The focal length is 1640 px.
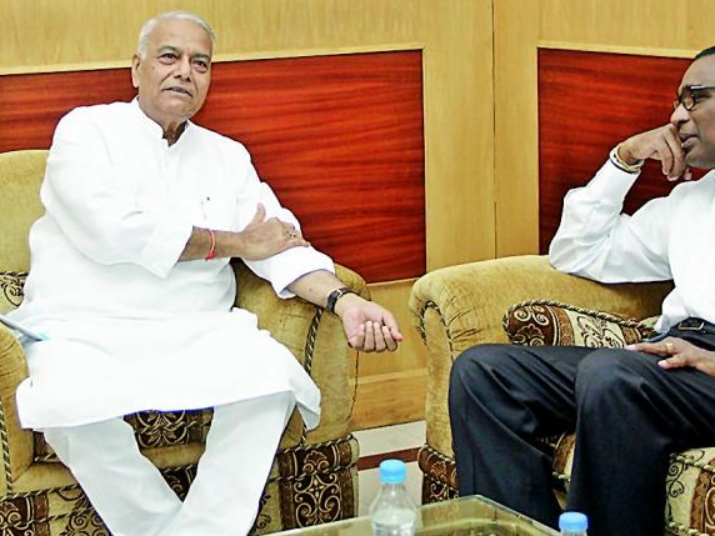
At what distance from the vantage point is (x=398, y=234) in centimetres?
494

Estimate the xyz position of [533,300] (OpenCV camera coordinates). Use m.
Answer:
(0.39, 0.07, 3.60)

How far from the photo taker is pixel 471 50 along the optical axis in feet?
16.3

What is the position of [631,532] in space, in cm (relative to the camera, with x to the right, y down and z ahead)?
(51, 49, 304)

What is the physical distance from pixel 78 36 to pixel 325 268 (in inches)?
43.4

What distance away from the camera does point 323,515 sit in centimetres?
373

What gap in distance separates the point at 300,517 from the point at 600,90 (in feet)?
5.30

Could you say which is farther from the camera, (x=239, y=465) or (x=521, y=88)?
(x=521, y=88)

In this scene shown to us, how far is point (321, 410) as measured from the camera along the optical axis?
3714 mm

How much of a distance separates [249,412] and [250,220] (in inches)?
21.7

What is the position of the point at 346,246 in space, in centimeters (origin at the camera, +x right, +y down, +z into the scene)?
(-3, -6, 486)

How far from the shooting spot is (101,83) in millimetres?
4395

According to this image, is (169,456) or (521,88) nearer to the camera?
(169,456)

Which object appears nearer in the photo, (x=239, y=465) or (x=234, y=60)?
(x=239, y=465)

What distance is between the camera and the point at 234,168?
3.98 meters

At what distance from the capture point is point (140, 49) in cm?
389

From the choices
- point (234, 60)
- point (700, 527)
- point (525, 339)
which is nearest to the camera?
point (700, 527)

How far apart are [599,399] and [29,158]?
1.61 metres

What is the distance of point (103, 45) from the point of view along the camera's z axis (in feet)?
14.4

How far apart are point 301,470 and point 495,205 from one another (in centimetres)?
163

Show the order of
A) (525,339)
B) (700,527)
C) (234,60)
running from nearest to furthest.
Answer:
(700,527) → (525,339) → (234,60)

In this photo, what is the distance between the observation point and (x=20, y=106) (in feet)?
14.2

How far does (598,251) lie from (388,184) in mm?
1274
